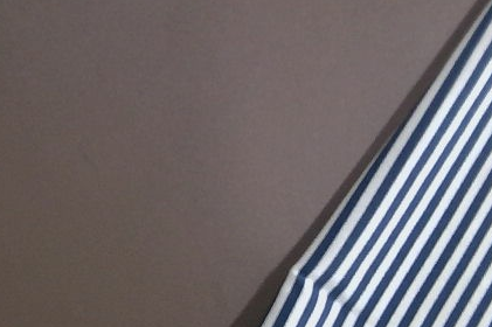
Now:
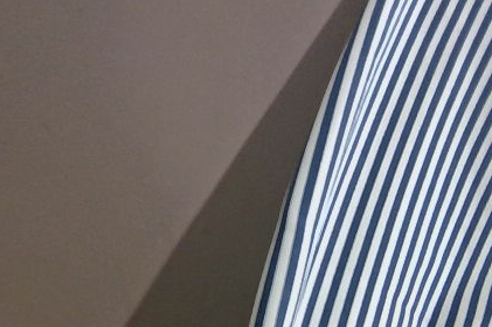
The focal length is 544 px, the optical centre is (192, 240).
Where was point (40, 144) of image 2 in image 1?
[81, 175]
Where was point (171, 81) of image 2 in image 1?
[240, 110]
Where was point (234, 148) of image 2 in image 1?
[309, 195]
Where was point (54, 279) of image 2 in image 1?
out of view
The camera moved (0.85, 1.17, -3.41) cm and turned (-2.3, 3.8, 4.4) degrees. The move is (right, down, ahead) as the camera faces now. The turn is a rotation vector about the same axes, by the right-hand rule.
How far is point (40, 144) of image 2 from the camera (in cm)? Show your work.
Match in image 1: (81, 175)
Lens distortion: small
Without the rotation = (81, 175) rotated by (2.3, -3.8, -4.4) degrees = (37, 162)
Disparity in y = 162 - 144 = 18 px
Pixels from centre = 162 - 240 = -78 px
Depth = (focal length × move down - pixels from centre × move ahead) / disparity = (544 × 1.17 - (-78) × (-3.41)) / 18 = (636.48 - 265.98) / 18 = 370.5 / 18 = 20.6 cm
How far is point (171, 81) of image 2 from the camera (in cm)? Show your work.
Match in image 1: (240, 110)
Lens distortion: small
Without the rotation = (240, 110) rotated by (2.3, -3.8, -4.4) degrees = (193, 85)
Disparity in x = 193 - 171 = 22 px
Pixels from centre = 193 - 192 = 1 px
Depth = (focal length × move right - pixels from centre × move ahead) / disparity = (544 × 0.85 - 1 × (-3.41)) / 22 = (462.4 - (-3.41)) / 22 = 465.81 / 22 = 21.2 cm
